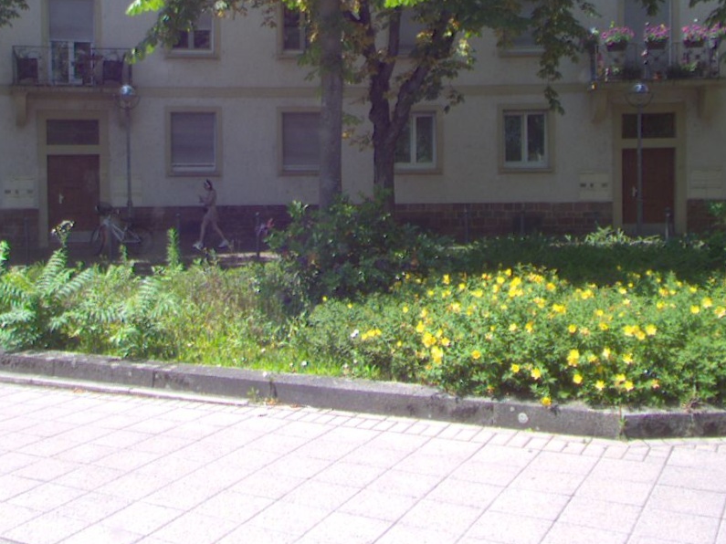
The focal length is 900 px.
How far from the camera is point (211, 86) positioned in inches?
922

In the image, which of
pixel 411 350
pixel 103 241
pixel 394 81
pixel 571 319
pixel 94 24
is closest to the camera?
pixel 571 319

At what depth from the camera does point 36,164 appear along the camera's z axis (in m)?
22.1

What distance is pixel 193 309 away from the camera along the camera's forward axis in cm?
849

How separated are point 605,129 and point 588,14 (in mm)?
5218

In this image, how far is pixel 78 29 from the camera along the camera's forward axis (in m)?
22.4

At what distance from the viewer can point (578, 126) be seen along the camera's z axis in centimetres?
2469

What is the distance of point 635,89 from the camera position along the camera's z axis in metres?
21.9

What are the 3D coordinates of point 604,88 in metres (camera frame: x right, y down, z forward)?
(6.09, -4.55, 23.69)

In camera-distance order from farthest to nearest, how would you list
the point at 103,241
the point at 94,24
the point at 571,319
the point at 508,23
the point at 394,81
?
the point at 394,81 > the point at 94,24 > the point at 103,241 > the point at 508,23 > the point at 571,319

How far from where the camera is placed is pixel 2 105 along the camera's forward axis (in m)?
21.7

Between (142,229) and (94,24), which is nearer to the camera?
(142,229)

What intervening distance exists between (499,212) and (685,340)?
769 inches

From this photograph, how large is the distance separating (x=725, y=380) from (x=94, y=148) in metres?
19.9

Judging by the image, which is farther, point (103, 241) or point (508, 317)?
point (103, 241)

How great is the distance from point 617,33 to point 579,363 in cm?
2078

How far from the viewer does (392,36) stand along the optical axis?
66.8 ft

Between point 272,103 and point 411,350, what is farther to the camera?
point 272,103

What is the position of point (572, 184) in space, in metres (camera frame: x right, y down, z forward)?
(5.52, -2.28, 24.80)

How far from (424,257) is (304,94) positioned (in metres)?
16.8

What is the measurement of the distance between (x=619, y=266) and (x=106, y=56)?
17081 millimetres

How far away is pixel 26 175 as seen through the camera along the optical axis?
72.3 ft

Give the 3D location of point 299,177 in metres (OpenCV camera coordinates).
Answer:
(-1.73, -2.47, 24.17)
